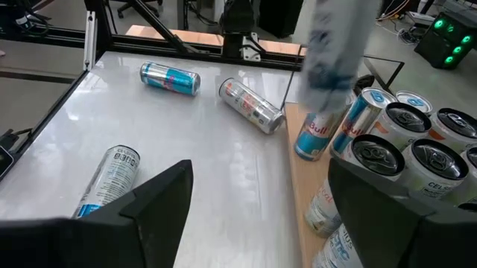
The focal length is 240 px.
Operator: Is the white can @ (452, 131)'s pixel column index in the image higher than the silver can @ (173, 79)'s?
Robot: Yes
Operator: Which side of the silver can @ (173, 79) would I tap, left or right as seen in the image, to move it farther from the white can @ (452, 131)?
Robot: Right
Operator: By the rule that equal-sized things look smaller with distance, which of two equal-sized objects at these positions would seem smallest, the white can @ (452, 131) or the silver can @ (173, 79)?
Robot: The silver can
